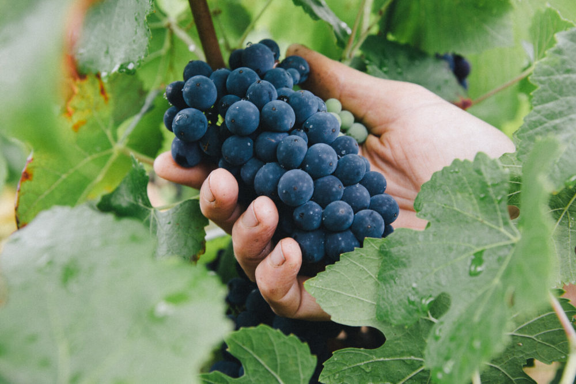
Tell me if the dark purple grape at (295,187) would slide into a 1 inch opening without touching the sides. yes
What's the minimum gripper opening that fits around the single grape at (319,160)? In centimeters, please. Roughly 1.5 centimeters.
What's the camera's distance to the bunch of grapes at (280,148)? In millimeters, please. 221 millimeters from the camera.
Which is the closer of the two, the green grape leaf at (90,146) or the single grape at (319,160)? The single grape is nearer the lens.
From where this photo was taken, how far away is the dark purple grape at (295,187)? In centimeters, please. I'd estimate 21.3 centimeters.
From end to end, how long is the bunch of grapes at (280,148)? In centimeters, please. I make the bunch of grapes at (280,148) about 11.7 centimeters.
